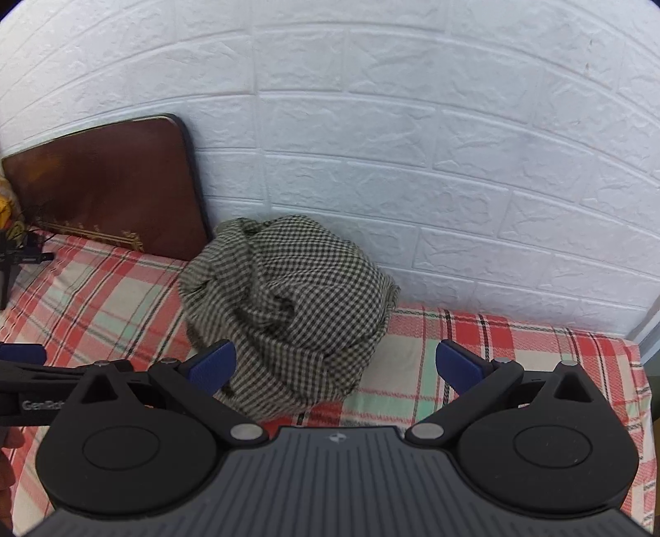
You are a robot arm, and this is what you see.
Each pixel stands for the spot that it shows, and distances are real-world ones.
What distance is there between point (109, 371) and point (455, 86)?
318 mm
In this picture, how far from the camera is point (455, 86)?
241 mm
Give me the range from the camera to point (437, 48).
220 mm
